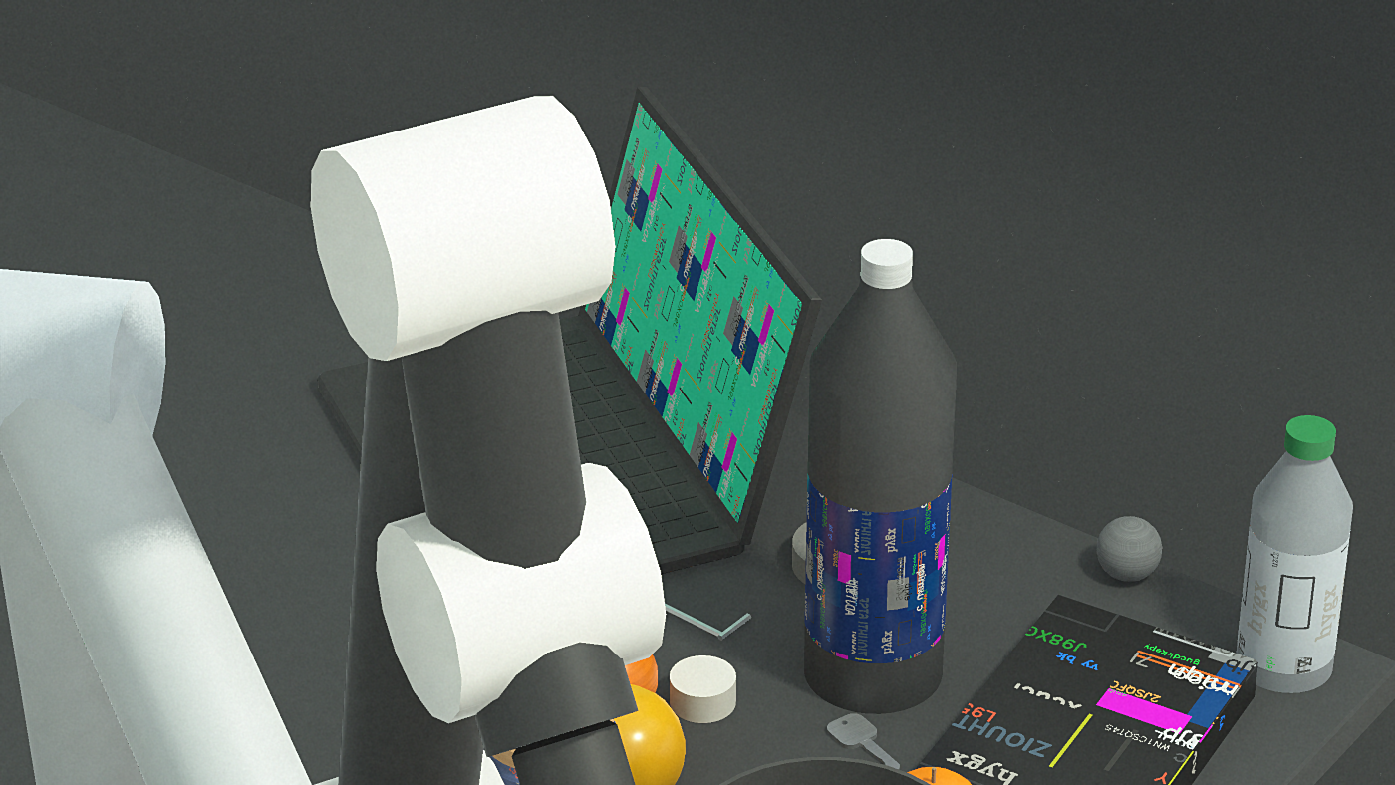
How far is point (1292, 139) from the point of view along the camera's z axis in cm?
241.5

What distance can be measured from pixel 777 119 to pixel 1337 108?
1.629 ft

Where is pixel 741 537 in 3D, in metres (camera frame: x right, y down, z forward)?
(0.029, 0.096, 2.316)

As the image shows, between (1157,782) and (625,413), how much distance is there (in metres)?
0.527

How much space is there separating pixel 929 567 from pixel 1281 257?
18.55 inches

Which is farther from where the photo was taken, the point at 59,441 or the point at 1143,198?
the point at 1143,198

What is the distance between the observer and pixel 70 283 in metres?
1.652

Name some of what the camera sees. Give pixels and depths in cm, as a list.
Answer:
- hex key (706, 627): 225.4 cm
- cap (702, 689): 217.4 cm

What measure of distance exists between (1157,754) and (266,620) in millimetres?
583

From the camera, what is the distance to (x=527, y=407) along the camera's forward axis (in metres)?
1.571

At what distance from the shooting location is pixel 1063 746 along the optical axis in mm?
2115

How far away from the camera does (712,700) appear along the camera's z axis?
2170 mm

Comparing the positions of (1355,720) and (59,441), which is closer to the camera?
(59,441)

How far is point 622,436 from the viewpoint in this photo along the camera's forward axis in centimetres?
241.8

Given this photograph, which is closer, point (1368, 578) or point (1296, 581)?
point (1296, 581)

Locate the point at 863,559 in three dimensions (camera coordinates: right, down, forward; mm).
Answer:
(100, 101, 2121)

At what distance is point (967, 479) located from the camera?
9.050ft

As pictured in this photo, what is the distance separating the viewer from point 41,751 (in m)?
1.785
